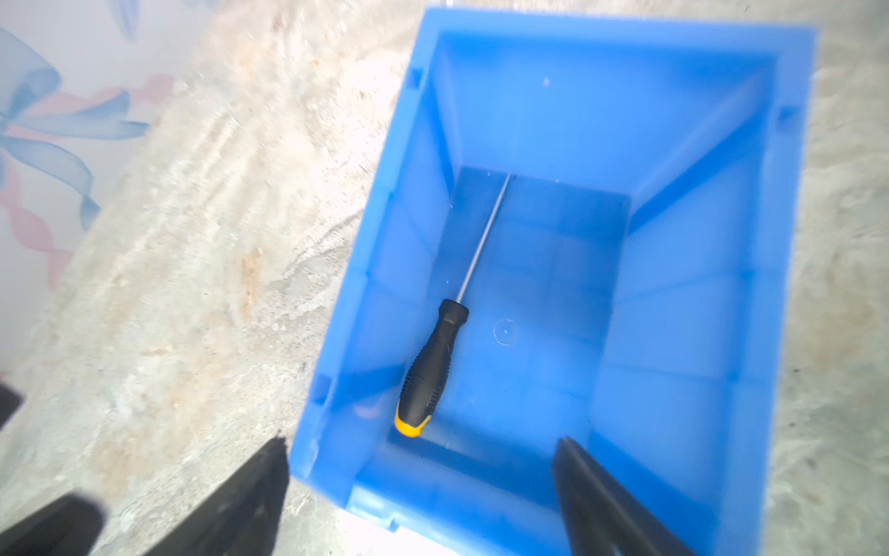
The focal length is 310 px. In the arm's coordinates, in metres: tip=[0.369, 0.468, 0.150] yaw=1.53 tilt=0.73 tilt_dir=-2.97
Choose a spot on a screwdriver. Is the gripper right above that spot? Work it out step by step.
Screwdriver: at (435, 365)
Where the gripper would land: (467, 403)
Gap right in the image ≈ -0.020 m
Gap up in the image ≈ 0.023 m
Image right, in the arm's axes = (cos(yaw), sin(yaw)) = (cos(1.53), sin(1.53)) = (0.041, 0.999)
Image up, in the arm's axes = (-sin(yaw), cos(yaw)) = (-0.999, 0.041)
Move = gap right × image right + gap up × image up = -0.020 × (0.041, 0.999) + 0.023 × (-0.999, 0.041) = (-0.024, -0.019) m
Target = tip + move = (0.369, 0.468) + (-0.024, -0.019) = (0.345, 0.449) m
Length of the move = √((-0.024)² + (-0.019)²) = 0.031 m
Lined up (within 0.02 m)? 0.031 ≥ 0.02, so no
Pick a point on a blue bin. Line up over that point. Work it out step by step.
Blue bin: at (385, 192)
Where the gripper would land: (467, 403)
Gap right in the image ≈ -0.026 m
Gap up in the image ≈ 0.094 m
Image right, in the arm's axes = (cos(yaw), sin(yaw)) = (cos(1.53), sin(1.53)) = (0.041, 0.999)
Image up, in the arm's axes = (-sin(yaw), cos(yaw)) = (-0.999, 0.041)
Move = gap right × image right + gap up × image up = -0.026 × (0.041, 0.999) + 0.094 × (-0.999, 0.041) = (-0.095, -0.022) m
Target = tip + move = (0.369, 0.468) + (-0.095, -0.022) = (0.274, 0.446) m
Length of the move = √((-0.095)² + (-0.022)²) = 0.098 m
Lined up already (within 0.02 m)? 0.098 ≥ 0.02, so no
